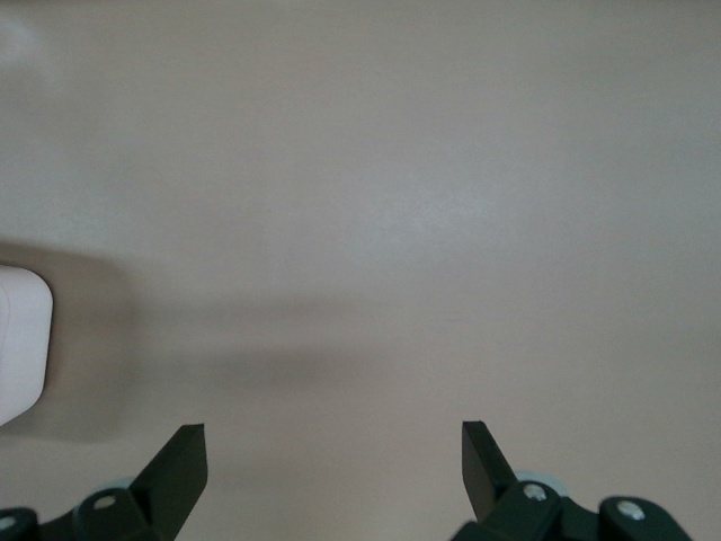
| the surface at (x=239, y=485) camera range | 0.59 metres. |
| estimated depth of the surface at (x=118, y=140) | 0.57 metres. |
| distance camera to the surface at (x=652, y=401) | 0.58 metres. |
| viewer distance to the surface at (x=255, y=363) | 0.58 metres. |
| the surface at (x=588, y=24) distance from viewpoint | 0.56 metres. |
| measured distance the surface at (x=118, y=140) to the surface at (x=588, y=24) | 0.63 metres. |
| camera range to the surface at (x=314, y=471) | 0.59 metres. |
